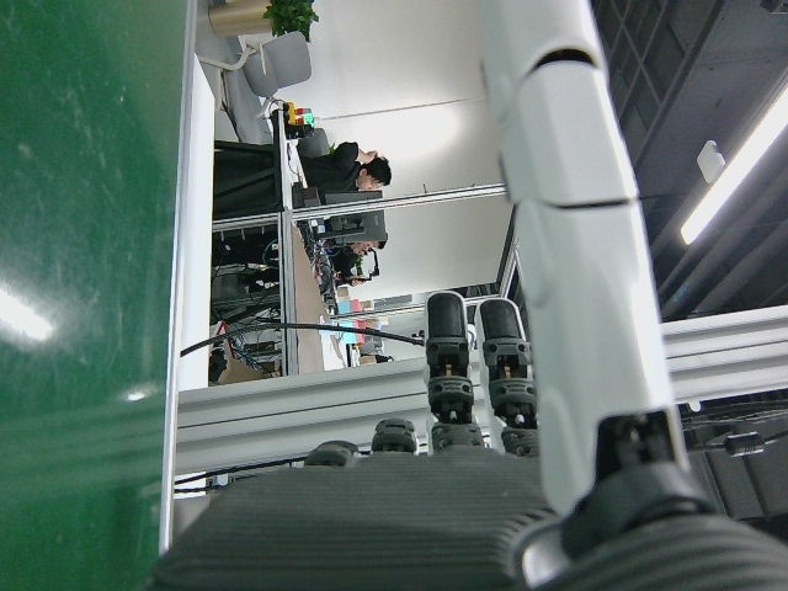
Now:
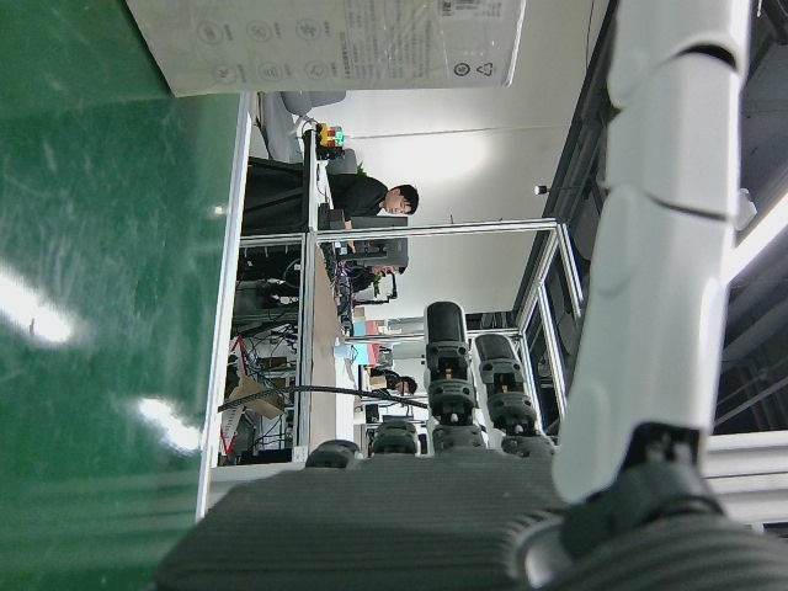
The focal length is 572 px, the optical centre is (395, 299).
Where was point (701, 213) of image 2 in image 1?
moved
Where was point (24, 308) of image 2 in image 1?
out of view
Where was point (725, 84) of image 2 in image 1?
moved
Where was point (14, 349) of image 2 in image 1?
out of view
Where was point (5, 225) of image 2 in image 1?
out of view
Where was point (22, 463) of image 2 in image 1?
out of view
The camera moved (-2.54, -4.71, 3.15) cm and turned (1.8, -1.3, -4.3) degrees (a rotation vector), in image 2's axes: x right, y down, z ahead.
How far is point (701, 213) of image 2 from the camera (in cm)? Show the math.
In image 1: it moved, so can't triangulate
Depth by eye: about 6.9 cm
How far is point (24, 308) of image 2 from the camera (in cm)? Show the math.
In image 1: out of view, so can't triangulate
Depth by eye: about 14.9 cm
